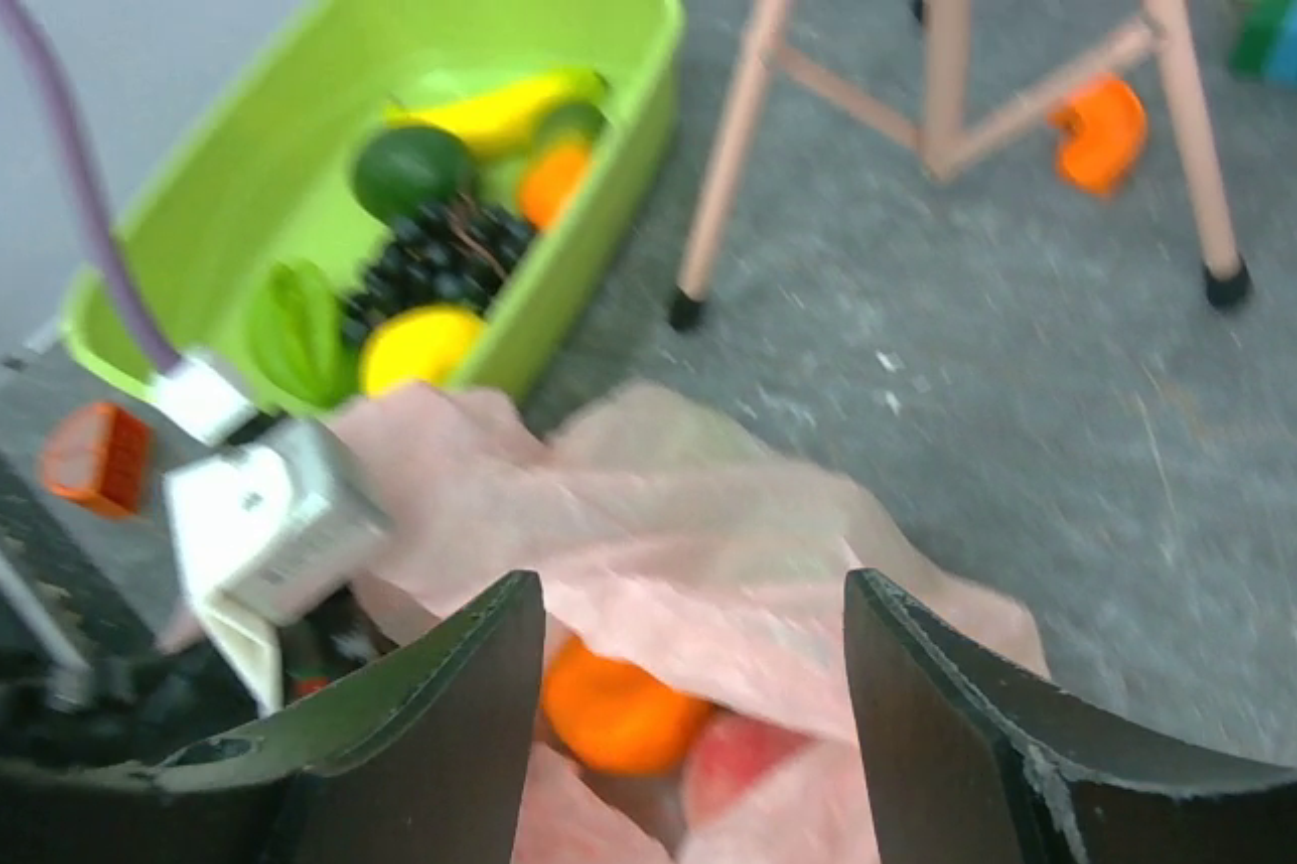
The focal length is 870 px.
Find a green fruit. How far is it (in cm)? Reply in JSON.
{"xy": [411, 162], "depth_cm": 51.2}
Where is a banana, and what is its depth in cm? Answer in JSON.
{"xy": [494, 119], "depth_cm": 55.4}
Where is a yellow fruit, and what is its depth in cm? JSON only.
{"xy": [417, 351], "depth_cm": 43.0}
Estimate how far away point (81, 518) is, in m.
0.516
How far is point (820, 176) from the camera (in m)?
0.520
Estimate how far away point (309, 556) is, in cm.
22.3
